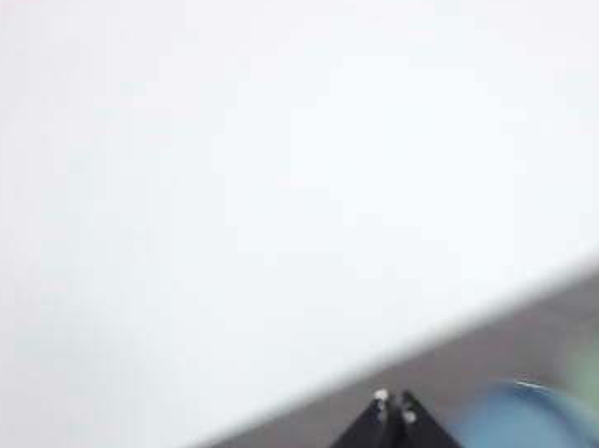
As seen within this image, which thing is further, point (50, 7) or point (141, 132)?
point (141, 132)

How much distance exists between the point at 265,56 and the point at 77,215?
250 mm

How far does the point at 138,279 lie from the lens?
818 mm

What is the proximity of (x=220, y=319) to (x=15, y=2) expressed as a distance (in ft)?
1.25

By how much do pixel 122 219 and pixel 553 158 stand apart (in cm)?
59.9

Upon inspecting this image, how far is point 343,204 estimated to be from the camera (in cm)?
90.5

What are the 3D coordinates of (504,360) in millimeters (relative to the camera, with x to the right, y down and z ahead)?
(274, 183, 967)

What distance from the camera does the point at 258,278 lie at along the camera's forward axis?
0.88 metres

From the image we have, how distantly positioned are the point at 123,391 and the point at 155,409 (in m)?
0.05

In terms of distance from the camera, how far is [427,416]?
0.12 metres

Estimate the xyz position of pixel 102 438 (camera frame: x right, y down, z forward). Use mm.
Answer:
(-217, 240, 855)

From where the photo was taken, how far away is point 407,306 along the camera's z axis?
996mm

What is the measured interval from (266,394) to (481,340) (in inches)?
12.22

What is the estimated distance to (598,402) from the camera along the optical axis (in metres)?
0.73

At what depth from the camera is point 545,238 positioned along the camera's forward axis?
42.22 inches

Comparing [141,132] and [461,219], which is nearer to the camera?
[141,132]

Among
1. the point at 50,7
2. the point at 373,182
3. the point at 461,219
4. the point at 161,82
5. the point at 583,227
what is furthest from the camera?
the point at 583,227

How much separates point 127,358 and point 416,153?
16.47 inches

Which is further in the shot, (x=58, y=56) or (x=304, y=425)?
(x=304, y=425)

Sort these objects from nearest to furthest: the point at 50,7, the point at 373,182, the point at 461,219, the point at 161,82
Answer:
the point at 50,7 < the point at 161,82 < the point at 373,182 < the point at 461,219

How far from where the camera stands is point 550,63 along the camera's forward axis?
3.228ft

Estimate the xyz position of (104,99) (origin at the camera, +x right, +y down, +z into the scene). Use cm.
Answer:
(-18.3, -11.8, 75.0)

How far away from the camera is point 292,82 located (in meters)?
0.83
